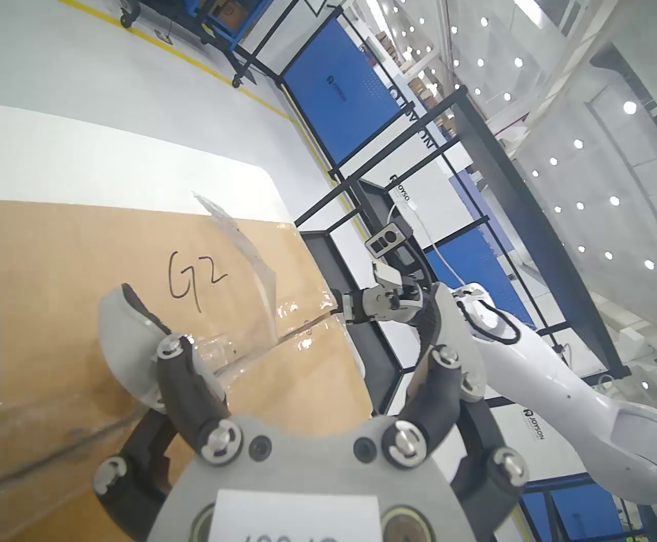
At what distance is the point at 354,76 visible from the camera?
272.2 centimetres

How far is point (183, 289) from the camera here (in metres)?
0.16

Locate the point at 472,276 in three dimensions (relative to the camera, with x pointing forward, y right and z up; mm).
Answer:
(2466, 1619, -8)

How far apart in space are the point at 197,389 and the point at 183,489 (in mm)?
24

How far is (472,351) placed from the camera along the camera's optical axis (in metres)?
0.09

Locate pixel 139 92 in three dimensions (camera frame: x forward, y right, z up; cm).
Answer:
(132.7, -100.1, 105.5)

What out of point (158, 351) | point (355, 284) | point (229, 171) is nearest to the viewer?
point (158, 351)

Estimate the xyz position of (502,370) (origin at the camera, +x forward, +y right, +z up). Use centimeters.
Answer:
(32.1, 25.5, -12.9)

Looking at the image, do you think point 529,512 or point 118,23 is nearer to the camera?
point 118,23

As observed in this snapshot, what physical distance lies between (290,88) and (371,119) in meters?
1.27

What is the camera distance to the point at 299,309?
0.814 feet

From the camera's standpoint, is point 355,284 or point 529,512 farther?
point 529,512

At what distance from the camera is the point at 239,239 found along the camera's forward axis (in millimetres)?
222

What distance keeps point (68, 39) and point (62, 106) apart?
0.56 metres

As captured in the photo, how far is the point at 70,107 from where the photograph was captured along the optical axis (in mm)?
979

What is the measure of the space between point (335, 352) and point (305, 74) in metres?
3.81

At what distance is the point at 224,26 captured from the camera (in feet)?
7.50

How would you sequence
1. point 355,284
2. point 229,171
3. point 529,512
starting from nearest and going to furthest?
point 229,171, point 355,284, point 529,512

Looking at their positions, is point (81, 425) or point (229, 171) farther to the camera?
point (229, 171)

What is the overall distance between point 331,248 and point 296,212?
3.006 ft

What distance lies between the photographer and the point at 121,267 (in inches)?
5.32

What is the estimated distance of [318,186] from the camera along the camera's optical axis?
2.63 metres

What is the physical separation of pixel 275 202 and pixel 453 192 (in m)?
2.43
